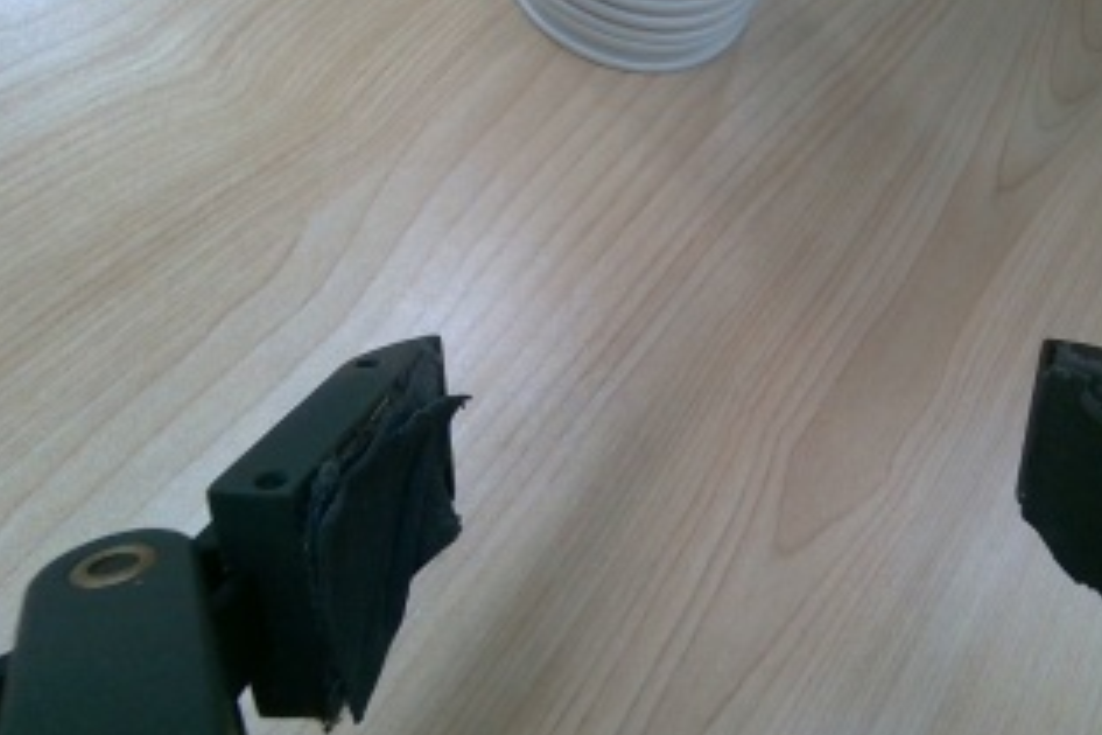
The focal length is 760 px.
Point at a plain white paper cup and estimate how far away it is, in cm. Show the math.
Position in the image: (648, 12)
Opposite edges: (526, 12), (750, 12)
Apparent size = 750 - 526 = 224 px
Actual size ~ 6.1 cm
Distance from the camera = focal length * actual size / apparent size = 760 * 6.1 / 224 = 20.7 cm
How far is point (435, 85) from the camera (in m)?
0.193
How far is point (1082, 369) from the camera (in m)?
0.077
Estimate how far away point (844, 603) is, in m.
0.168
